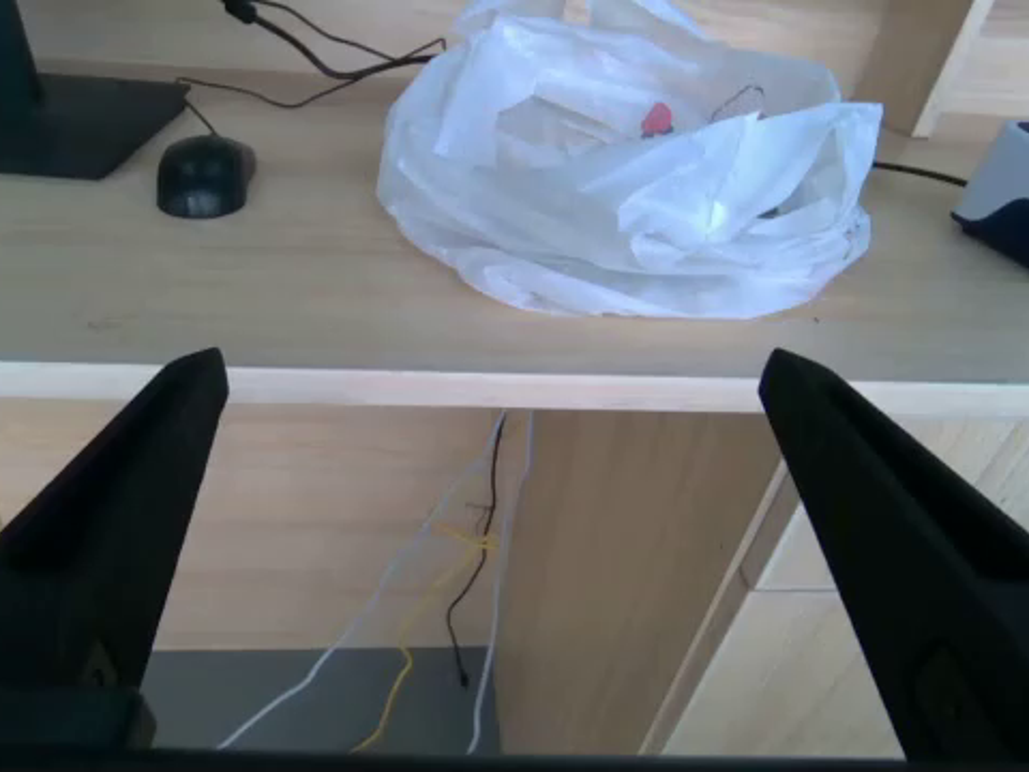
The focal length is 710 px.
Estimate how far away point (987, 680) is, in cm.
7.4
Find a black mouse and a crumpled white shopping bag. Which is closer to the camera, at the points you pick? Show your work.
Black mouse: at (204, 176), depth ≈ 40.9 cm
Crumpled white shopping bag: at (631, 161), depth ≈ 31.5 cm
Comparison: 31.5 < 40.9
Answer: crumpled white shopping bag
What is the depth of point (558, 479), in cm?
79.1
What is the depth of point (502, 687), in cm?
110.8
